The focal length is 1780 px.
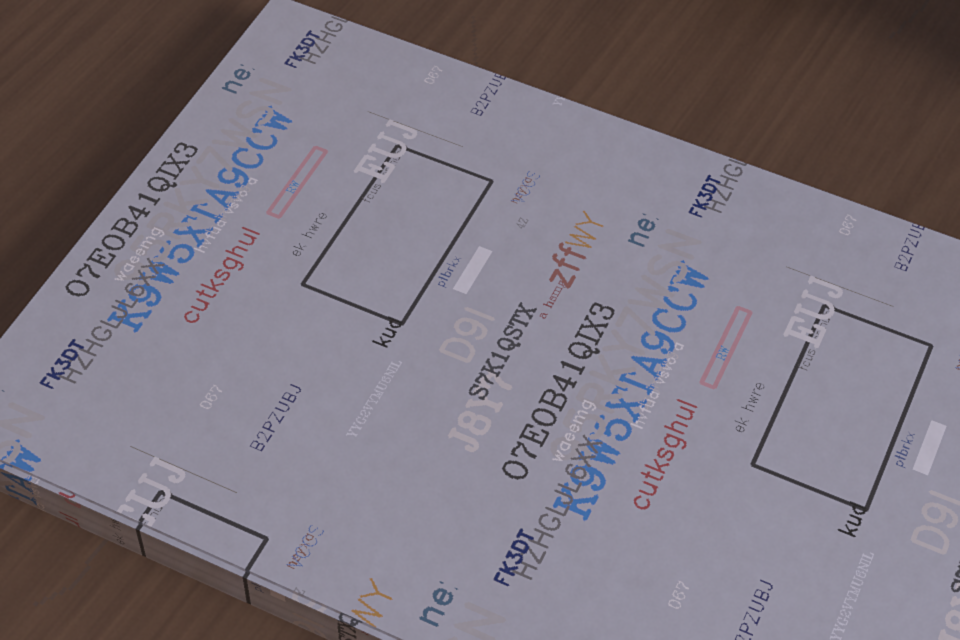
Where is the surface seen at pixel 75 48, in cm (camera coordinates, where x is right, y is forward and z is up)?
(-8.5, 37.4, 5.7)

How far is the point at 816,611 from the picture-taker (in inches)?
11.34

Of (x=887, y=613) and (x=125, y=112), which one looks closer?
(x=887, y=613)

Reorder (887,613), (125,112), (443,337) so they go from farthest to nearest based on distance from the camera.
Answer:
1. (125,112)
2. (443,337)
3. (887,613)

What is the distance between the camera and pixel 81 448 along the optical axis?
30.3 cm

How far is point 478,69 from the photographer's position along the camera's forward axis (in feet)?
1.179

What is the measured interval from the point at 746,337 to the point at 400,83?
89 mm

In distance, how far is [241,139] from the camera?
34.6 cm

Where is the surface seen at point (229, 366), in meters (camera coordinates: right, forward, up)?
(-0.044, 0.314, -0.008)

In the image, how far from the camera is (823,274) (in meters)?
0.330

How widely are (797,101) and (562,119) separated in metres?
0.053

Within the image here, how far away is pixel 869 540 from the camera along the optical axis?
0.972 feet

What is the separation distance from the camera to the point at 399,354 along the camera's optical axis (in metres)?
0.316

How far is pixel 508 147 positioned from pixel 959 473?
0.106 m

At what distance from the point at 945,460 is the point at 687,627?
57 mm

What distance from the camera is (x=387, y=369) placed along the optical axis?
1.031 feet

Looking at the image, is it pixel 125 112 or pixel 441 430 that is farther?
pixel 125 112

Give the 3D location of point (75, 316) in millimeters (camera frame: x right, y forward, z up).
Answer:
(-72, 319, 1)

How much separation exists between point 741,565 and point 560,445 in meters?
0.037

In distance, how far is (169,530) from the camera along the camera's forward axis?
29.4 centimetres

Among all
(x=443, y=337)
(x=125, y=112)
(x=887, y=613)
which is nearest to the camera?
(x=887, y=613)

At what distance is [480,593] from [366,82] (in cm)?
11.6
